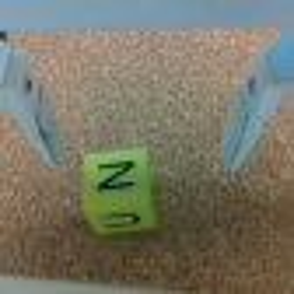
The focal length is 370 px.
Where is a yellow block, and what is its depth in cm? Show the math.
Position in the image: (120, 190)
Endpoints: (113, 150), (121, 234)
Apparent size = sqrt((121 - 113)**2 + (234 - 150)**2) = 84 px
Physical size ~ 4.7 cm
Depth = focal length * physical size / apparent size = 370 * 4.7 / 84 = 20.7 cm
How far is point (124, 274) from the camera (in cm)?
20.0
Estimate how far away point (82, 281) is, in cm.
20.2
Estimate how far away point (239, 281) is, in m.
0.189
